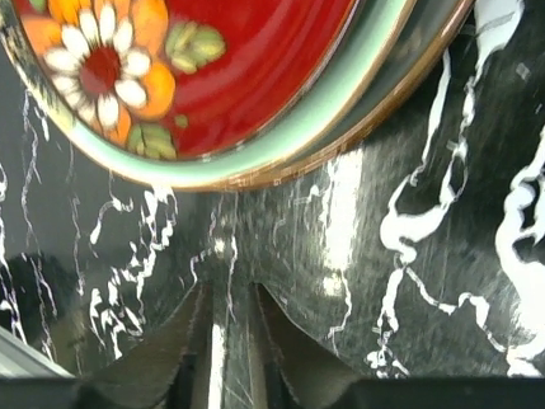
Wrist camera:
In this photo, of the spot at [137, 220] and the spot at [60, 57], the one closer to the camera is the spot at [60, 57].
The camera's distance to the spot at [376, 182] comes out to 7.5 inches.
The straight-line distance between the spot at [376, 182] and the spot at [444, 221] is 1.1 inches.
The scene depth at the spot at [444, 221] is 7.1 inches.
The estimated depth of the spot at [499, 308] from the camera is 7.0 inches.
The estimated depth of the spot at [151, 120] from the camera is 7.1 inches.
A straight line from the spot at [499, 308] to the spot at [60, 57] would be 7.5 inches long.
